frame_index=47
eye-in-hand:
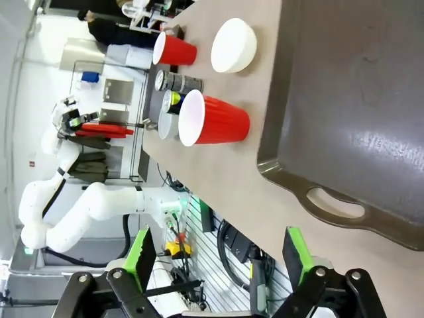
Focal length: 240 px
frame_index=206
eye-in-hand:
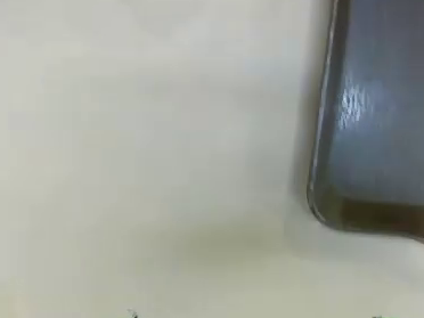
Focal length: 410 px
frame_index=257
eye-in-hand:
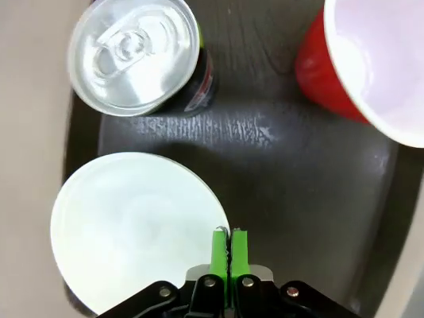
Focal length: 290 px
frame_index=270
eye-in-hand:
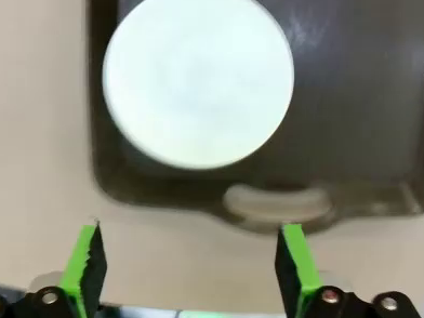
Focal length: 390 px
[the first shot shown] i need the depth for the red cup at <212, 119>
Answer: 0.4 m
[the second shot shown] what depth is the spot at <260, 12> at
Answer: 0.3 m
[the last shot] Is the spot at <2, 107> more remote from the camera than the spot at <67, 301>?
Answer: Yep
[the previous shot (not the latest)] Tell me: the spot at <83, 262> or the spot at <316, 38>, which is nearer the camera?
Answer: The spot at <316, 38>
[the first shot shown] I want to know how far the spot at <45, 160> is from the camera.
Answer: 3.7 m
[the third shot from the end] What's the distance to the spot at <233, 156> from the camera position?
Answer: 0.3 m
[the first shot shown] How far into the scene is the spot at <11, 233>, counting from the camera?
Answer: 3.2 m
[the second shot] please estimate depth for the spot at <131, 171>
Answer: 0.3 m
